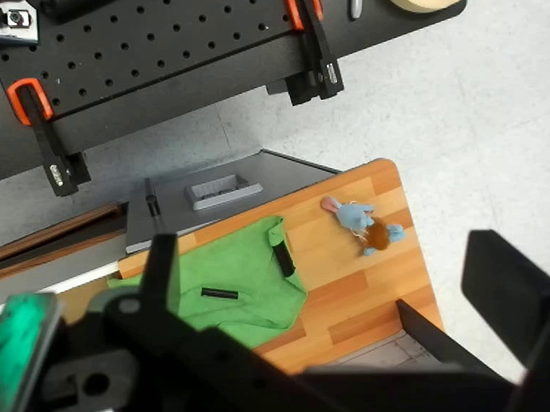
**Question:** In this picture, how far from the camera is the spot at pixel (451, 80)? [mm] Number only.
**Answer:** 1338

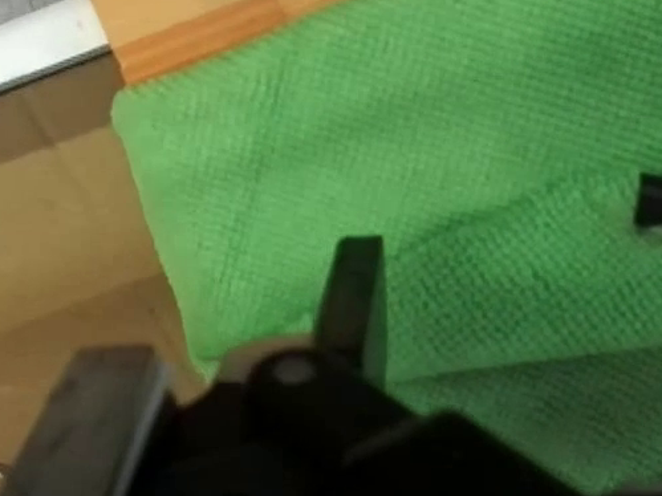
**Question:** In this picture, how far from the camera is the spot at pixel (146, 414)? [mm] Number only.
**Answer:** 110

